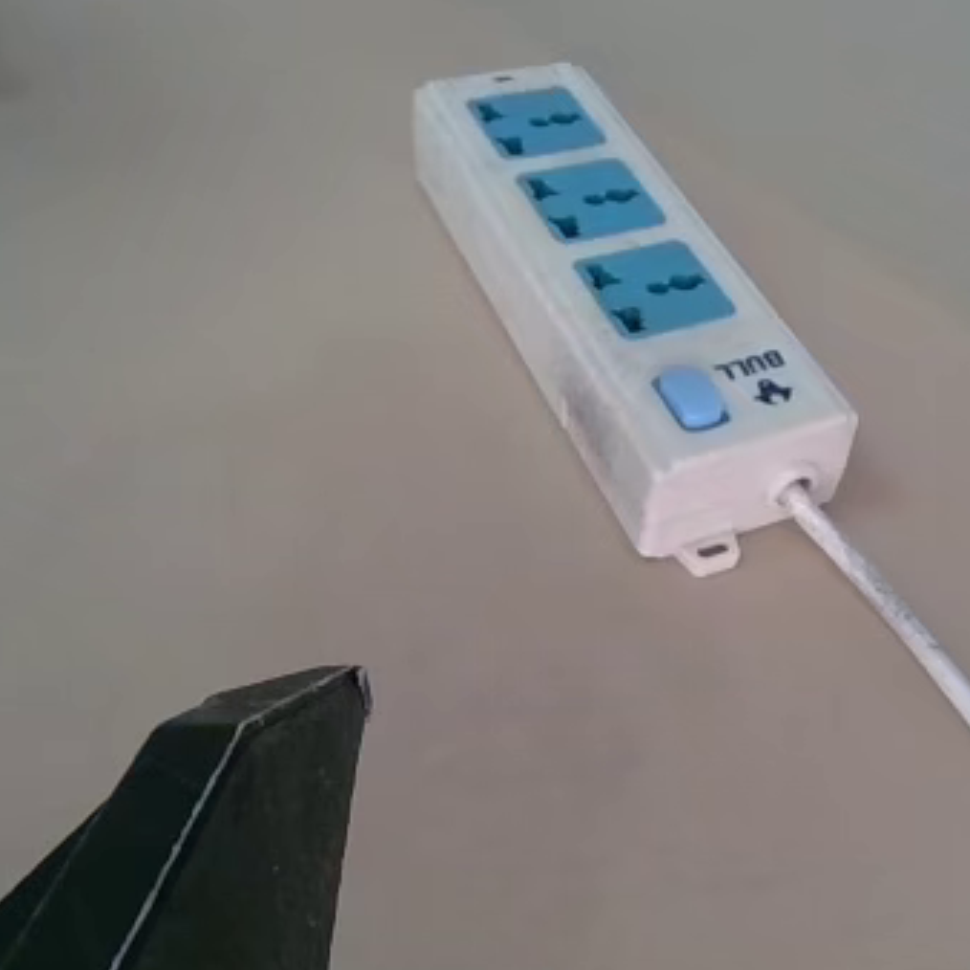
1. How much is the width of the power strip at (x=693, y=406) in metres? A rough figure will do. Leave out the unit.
0.06
